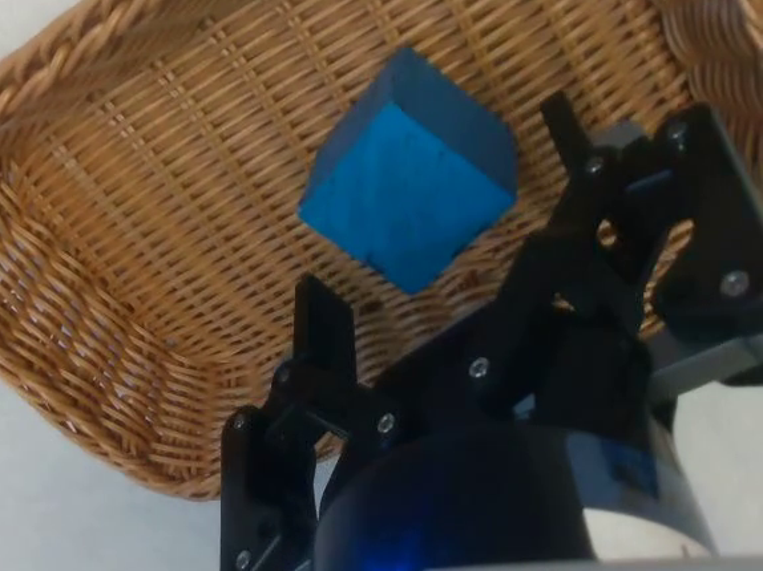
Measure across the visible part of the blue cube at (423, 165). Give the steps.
Actual size ≈ 6.8 cm
Edge pixels: (351, 257), (475, 101)
Size in pixels = √((475 − 351)² + (257 − 101)²) = 199 px
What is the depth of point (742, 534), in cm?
41.1
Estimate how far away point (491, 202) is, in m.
0.240
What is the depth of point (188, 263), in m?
0.337
